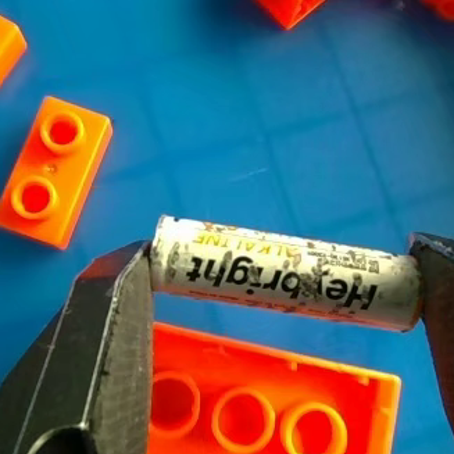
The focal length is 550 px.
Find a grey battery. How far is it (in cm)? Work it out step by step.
Position in the image: (285, 276)
Edge pixels: (151, 252), (418, 295)
Apparent size = √((418 - 151)² + (295 - 252)²) = 270 px
Actual size ≈ 4.9 cm
Distance = focal length × actual size / apparent size = 550 × 4.9 / 270 = 10.0 cm
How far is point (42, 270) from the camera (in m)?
0.122
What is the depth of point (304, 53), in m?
0.142
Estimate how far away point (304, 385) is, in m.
0.113
